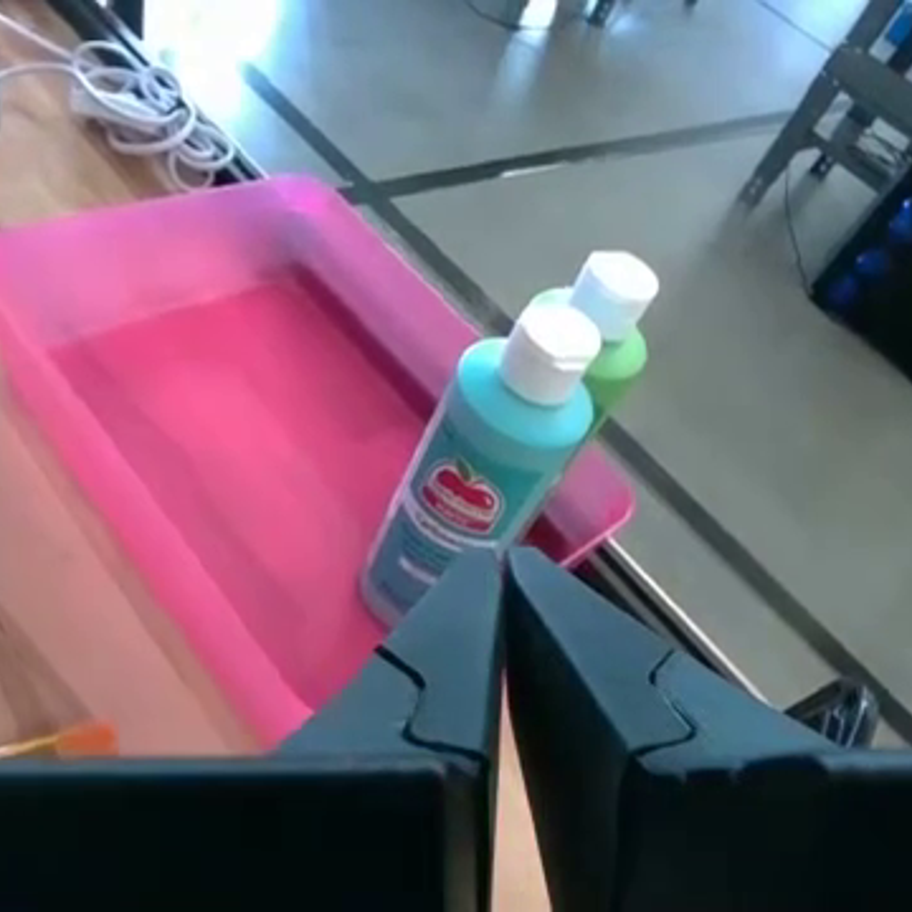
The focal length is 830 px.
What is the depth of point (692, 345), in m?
2.18
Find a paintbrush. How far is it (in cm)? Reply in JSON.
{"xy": [92, 738], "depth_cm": 29.0}
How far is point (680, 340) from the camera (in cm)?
217.7
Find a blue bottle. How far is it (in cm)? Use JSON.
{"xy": [507, 429], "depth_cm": 26.6}
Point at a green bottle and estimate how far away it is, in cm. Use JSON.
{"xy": [609, 295], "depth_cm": 28.8}
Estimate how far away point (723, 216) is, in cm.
273.0
